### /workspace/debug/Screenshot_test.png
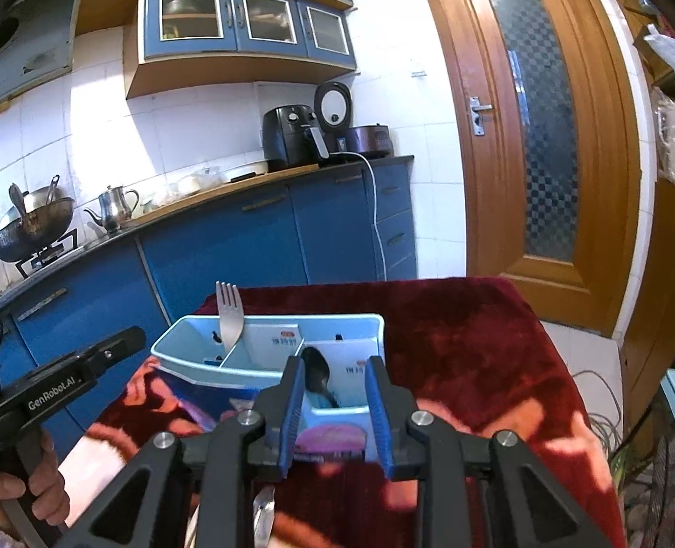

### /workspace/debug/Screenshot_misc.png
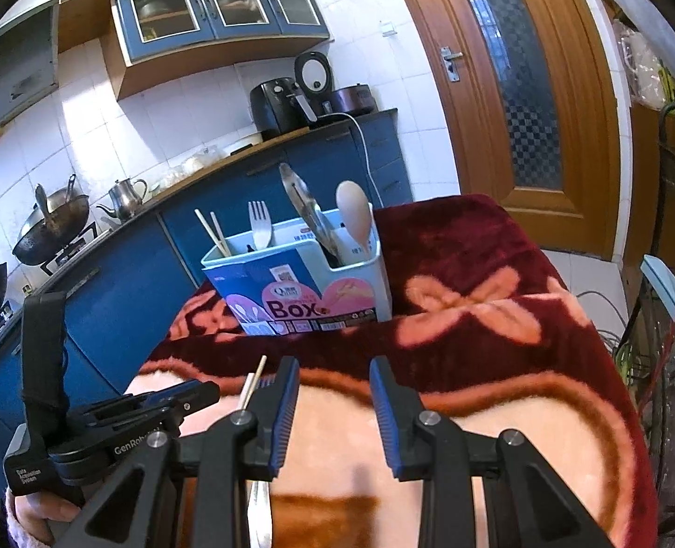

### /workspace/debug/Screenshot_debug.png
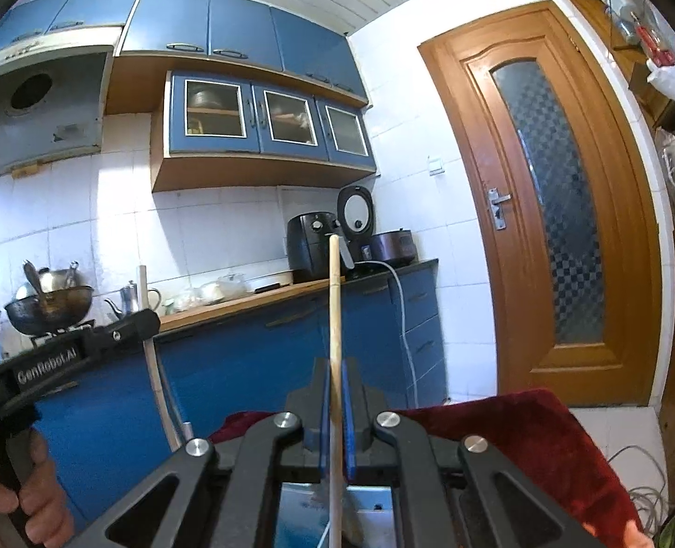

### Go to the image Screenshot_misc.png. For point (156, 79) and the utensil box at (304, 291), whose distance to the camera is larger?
point (156, 79)

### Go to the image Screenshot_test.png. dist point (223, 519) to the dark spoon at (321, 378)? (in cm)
18.4

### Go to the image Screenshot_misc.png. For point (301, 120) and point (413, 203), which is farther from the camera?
point (301, 120)

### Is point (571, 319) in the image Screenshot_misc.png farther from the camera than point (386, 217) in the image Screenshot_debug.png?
No

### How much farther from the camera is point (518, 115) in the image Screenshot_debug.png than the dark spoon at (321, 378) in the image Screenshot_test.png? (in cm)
71.2

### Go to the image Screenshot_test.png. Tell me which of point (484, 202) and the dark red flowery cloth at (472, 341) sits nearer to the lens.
dark red flowery cloth at (472, 341)

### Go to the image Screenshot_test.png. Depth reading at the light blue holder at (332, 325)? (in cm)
21.9

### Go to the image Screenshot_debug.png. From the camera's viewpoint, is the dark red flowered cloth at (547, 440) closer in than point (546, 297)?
Yes

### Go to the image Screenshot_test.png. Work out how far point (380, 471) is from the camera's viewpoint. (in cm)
18.6

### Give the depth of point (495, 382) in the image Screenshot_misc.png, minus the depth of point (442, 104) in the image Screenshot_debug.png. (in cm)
-98.8

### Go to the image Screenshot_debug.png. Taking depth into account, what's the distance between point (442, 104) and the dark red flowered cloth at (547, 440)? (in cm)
143.6

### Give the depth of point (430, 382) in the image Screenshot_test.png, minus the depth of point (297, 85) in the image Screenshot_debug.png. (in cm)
-86.7

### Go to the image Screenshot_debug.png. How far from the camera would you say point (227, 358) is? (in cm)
63.9

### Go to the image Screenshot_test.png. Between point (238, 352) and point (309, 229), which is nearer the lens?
point (238, 352)

